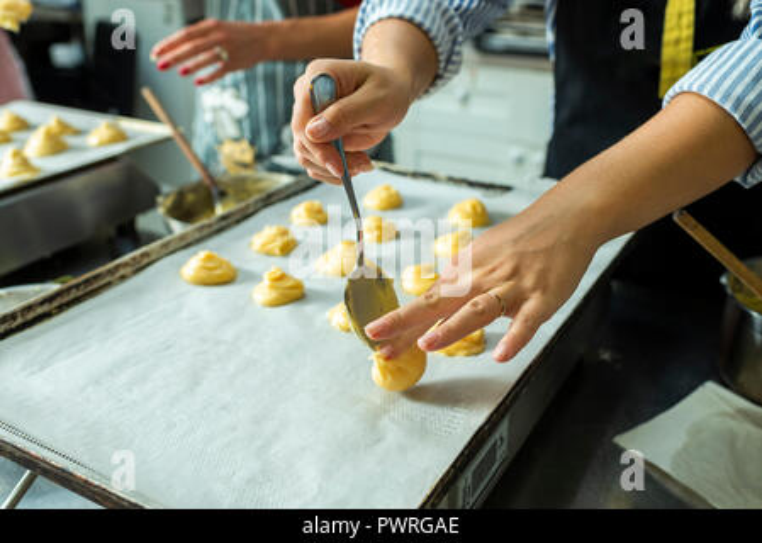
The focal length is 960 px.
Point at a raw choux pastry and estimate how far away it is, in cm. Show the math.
Location: (207, 270)
Edges: (180, 270), (236, 272)
Size in the image = √((236 - 180)² + (272 - 270)²) = 56 px
Actual size ≈ 4.4 cm
Distance from the camera = focal length × actual size / size in the image = 960 × 4.4 / 56 = 75.4 cm
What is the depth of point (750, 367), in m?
0.661
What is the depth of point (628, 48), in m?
0.839
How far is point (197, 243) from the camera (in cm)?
81.3
